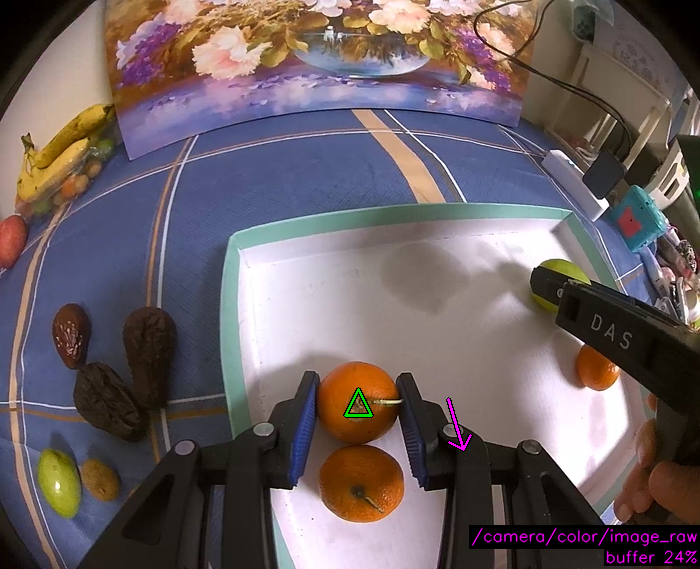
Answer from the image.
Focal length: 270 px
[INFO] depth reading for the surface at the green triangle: 0.095 m
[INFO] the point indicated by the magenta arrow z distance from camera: 0.063 m
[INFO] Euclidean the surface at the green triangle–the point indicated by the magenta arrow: 0.044 m
